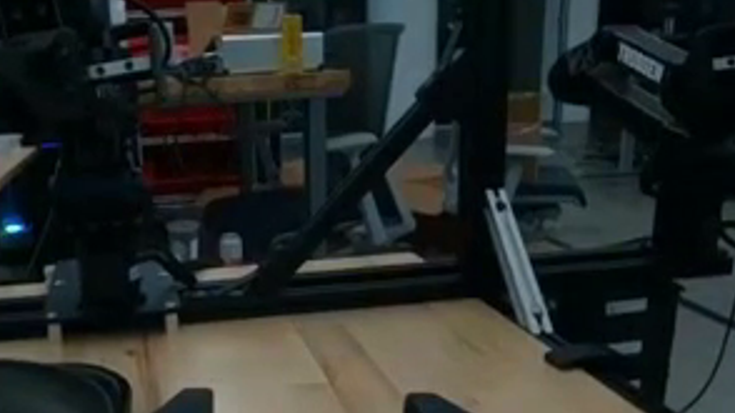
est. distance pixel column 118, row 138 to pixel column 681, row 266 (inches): 24
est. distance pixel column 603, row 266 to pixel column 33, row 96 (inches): 24
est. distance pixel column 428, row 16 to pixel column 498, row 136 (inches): 184
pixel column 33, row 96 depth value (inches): 20
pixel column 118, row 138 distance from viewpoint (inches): 26
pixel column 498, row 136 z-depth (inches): 32
